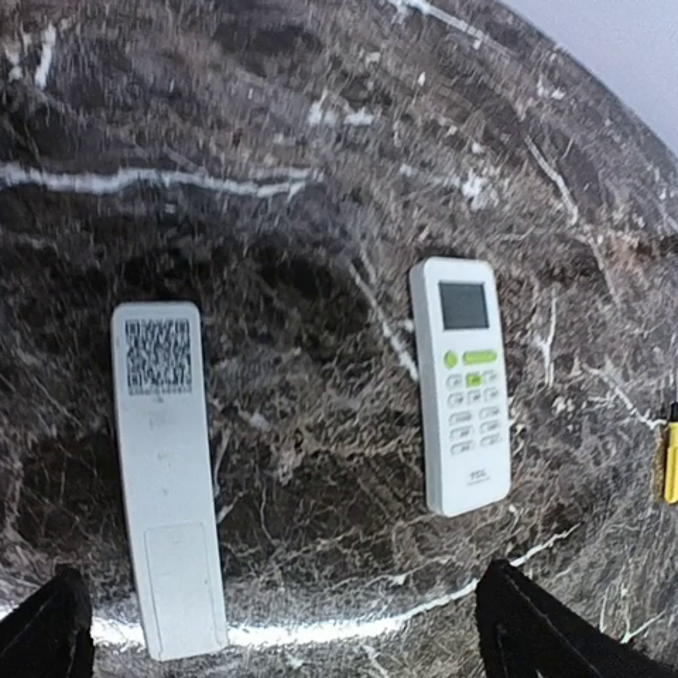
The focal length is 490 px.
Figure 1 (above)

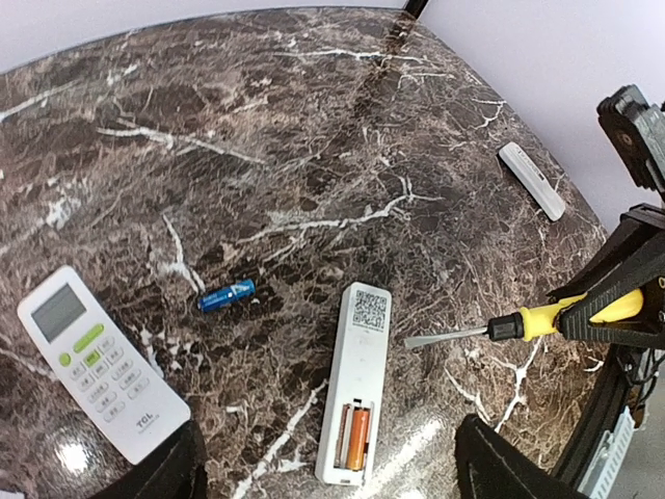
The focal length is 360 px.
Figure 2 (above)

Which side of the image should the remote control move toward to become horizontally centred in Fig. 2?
right
